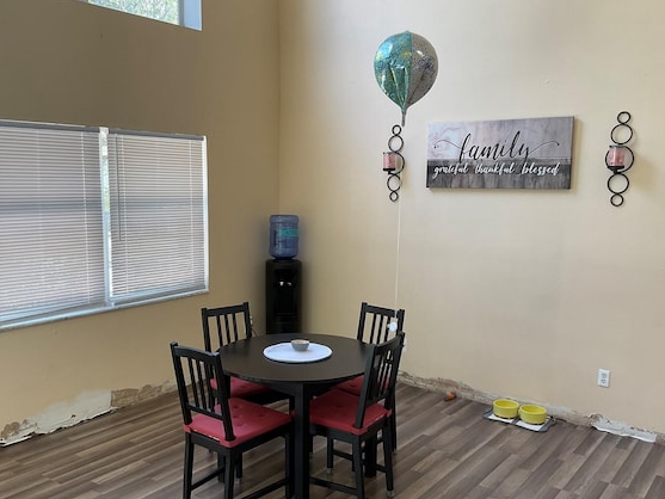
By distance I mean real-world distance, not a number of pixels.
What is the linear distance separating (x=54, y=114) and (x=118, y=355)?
5.52 ft

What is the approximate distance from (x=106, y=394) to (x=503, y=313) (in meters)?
2.89

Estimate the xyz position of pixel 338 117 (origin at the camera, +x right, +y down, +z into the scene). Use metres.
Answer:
(0.05, -1.12, 5.14)

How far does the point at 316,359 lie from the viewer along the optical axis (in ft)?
10.4

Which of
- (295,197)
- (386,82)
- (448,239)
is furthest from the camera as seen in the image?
(295,197)

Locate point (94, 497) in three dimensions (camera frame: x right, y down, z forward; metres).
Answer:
(-1.24, 1.29, 3.09)

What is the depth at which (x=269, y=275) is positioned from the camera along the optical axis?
524cm

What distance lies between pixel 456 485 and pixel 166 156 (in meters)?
3.03

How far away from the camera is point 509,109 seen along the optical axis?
4282 millimetres

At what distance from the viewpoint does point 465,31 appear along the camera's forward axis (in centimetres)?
444

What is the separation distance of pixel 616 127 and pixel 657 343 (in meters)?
1.39

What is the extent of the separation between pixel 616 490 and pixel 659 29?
8.89 feet

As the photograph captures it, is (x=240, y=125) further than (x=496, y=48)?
Yes

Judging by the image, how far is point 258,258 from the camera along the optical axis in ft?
17.5

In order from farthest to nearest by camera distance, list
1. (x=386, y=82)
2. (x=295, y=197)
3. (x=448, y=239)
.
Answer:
(x=295, y=197)
(x=448, y=239)
(x=386, y=82)

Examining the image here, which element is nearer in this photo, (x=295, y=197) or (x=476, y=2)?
(x=476, y=2)

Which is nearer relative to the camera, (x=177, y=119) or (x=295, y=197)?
(x=177, y=119)

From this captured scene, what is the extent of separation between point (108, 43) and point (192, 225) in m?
1.44

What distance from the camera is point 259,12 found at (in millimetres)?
5163

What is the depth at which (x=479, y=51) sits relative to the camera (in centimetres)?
438

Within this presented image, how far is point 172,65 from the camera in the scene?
14.6ft

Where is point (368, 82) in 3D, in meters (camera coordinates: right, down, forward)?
(0.29, -1.36, 4.94)

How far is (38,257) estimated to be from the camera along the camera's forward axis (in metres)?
3.76
